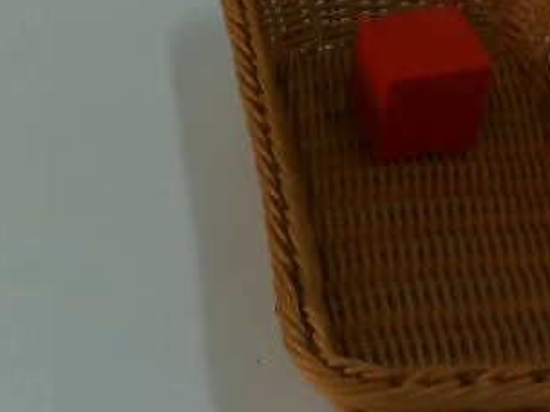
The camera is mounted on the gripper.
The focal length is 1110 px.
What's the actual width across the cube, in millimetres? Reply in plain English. It measures about 64 mm.
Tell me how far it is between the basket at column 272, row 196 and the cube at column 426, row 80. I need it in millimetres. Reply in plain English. Around 100 mm, point to point.
